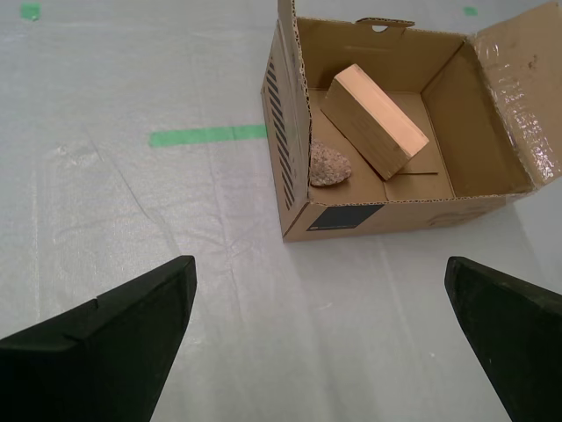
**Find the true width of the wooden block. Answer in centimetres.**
7

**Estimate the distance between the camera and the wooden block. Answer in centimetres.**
37

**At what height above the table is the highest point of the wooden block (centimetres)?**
7

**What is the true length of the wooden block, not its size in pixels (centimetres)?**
12

